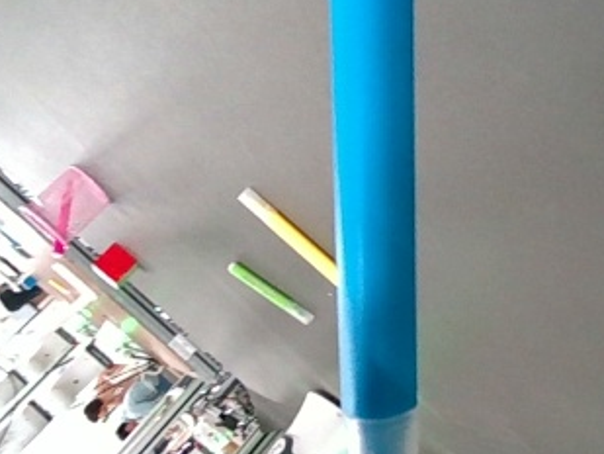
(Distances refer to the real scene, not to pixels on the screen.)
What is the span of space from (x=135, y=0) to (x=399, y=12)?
0.502 meters

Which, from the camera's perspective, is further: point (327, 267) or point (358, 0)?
point (327, 267)

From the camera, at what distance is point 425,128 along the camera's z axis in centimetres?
43.7

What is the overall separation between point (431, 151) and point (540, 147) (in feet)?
0.292

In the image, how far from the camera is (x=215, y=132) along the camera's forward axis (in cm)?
67.9

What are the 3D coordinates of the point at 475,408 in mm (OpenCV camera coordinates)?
(184, 191, 775)

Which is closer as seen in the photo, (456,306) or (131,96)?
(456,306)

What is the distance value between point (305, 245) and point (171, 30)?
240 millimetres

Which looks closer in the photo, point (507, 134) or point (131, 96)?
point (507, 134)

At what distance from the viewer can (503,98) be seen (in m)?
0.367

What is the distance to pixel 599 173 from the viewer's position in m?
0.357

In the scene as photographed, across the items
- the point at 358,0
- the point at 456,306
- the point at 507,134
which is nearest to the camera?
the point at 358,0

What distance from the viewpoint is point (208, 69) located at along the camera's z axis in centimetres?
58.9

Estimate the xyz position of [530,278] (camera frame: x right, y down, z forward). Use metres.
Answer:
(0.150, 0.034, 0.482)

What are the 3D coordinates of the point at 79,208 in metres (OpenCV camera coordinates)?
(-0.350, -0.027, 1.275)

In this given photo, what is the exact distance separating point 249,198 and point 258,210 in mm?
14

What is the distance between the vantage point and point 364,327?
13.4 cm

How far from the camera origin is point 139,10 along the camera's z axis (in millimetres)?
594

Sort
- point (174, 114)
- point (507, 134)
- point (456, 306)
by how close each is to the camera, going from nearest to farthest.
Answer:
point (507, 134) → point (456, 306) → point (174, 114)

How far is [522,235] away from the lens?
448 millimetres

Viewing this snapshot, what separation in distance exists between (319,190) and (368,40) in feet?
1.628

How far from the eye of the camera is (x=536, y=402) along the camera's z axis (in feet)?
2.100
